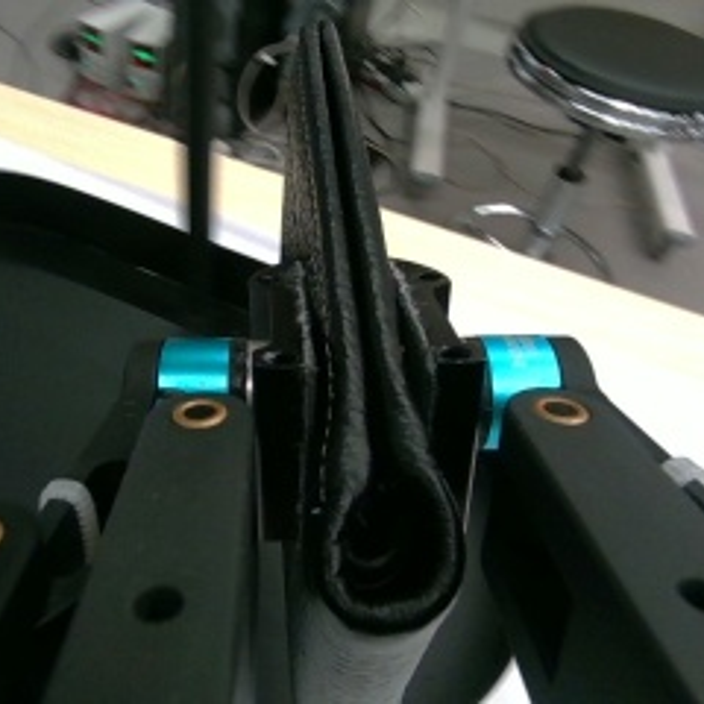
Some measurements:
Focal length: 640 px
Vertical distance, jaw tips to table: 0.11 metres
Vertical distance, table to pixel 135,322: 0.00 metres
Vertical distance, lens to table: 0.20 metres
